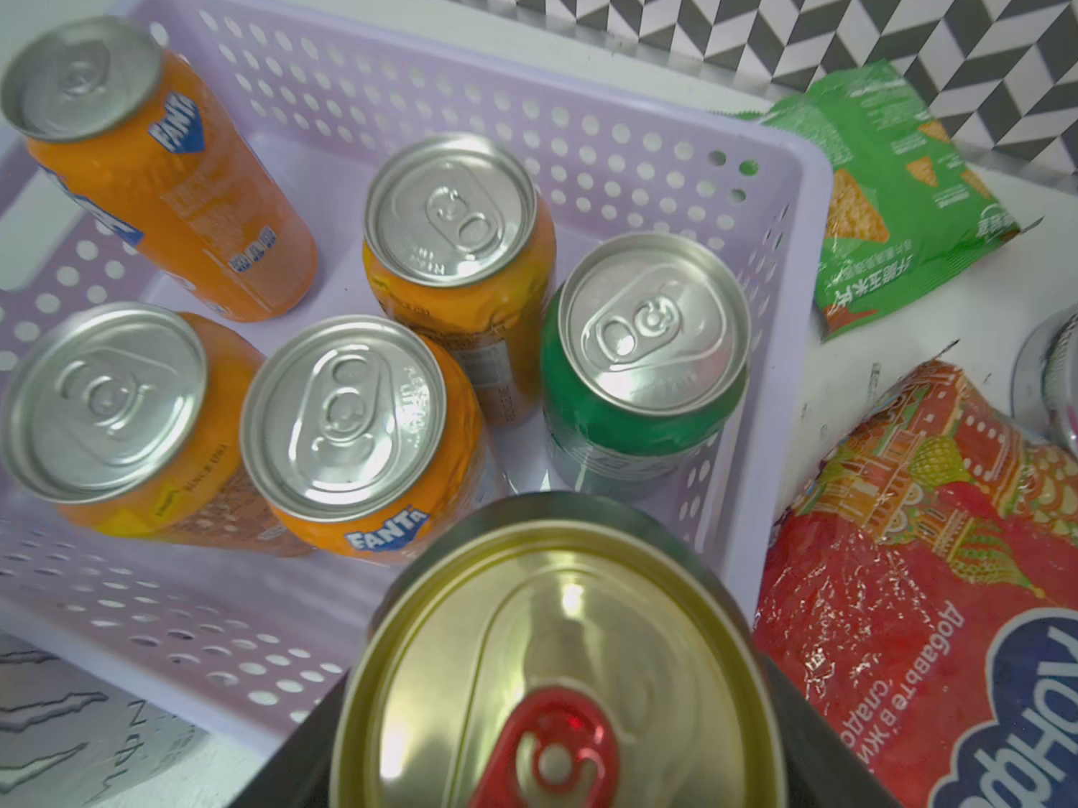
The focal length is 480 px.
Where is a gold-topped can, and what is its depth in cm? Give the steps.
Position in the image: (558, 671)
Edges: (366, 649), (753, 649)
Size in pixels = 753 - 366 = 387 px
True size ~ 5.2 cm
Distance = focal length * true size / size in pixels = 480 * 5.2 / 387 = 6.4 cm
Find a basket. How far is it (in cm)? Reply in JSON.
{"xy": [228, 635], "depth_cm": 18.5}
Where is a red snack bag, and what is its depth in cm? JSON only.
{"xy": [970, 612], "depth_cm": 17.7}
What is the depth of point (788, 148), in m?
0.196
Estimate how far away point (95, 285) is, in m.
0.257
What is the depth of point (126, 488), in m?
0.128
